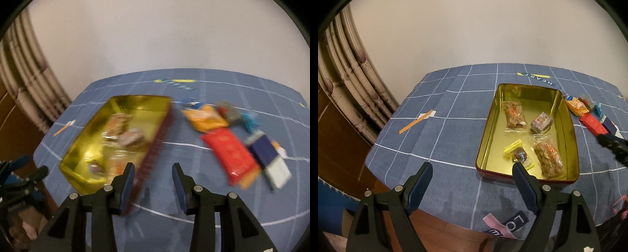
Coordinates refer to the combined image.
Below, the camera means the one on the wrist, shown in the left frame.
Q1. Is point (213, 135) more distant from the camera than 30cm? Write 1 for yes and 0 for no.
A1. 0

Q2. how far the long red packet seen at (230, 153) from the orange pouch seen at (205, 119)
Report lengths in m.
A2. roughly 0.080m

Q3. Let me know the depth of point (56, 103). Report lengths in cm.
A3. roughly 81.1cm

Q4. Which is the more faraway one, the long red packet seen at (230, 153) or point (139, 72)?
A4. point (139, 72)

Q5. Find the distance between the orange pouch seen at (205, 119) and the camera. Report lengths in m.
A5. roughly 0.209m

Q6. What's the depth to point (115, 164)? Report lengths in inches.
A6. roughly 8.8in

